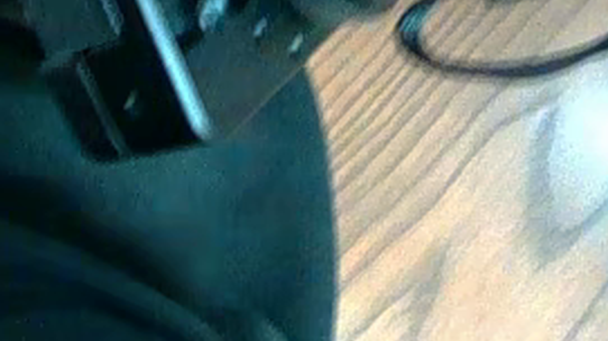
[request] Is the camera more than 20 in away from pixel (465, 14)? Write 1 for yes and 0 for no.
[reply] 0
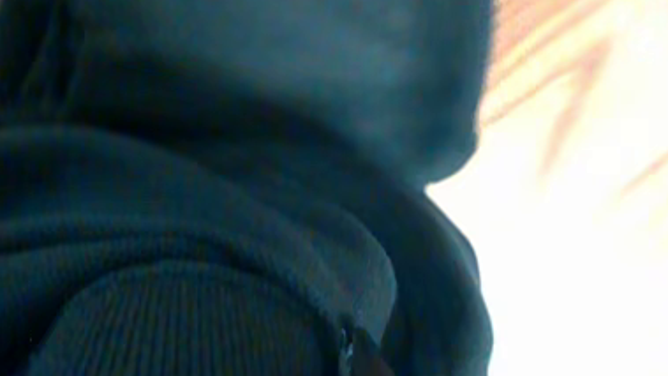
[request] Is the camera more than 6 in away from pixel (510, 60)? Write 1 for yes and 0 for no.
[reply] 1
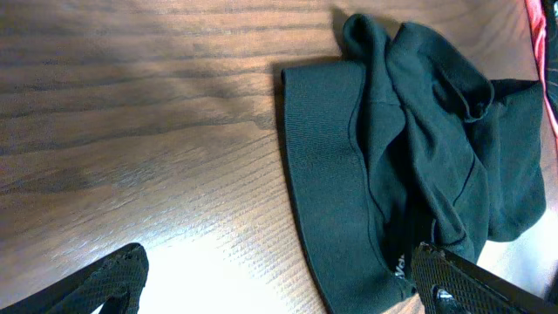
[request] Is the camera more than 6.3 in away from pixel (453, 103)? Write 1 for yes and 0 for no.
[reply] 1
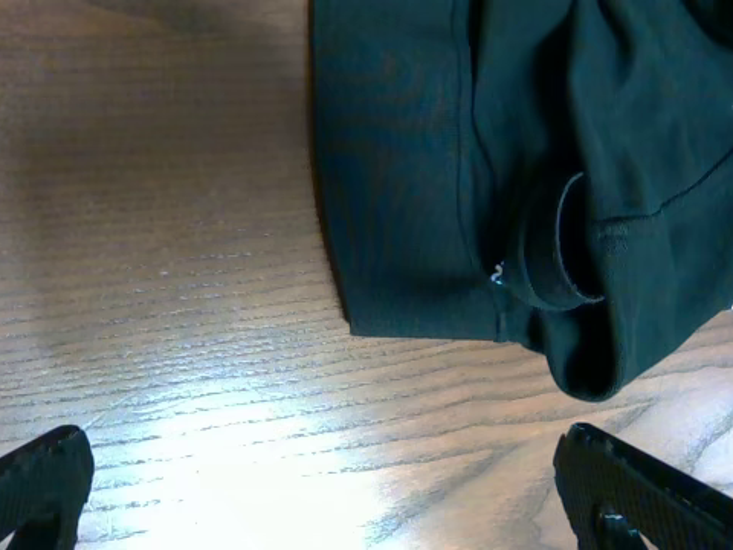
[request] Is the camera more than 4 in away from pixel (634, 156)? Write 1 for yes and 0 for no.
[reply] 1
